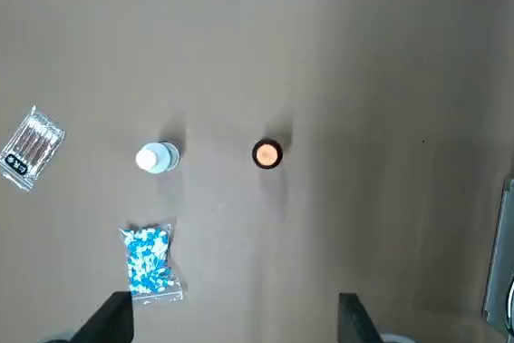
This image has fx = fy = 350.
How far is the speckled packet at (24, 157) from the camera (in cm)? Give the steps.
True span ≈ 12.9 cm
Opposite edges: (9, 179), (51, 121)
Span in pixels = √((51 - 9)² + (179 - 121)²) = 72 px
Distance from the camera = focal length × true span / span in pixels = 350 × 12.9 / 72 = 62.7 cm
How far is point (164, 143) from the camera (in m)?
0.560
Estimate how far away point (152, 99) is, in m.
0.579
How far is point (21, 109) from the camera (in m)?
0.592
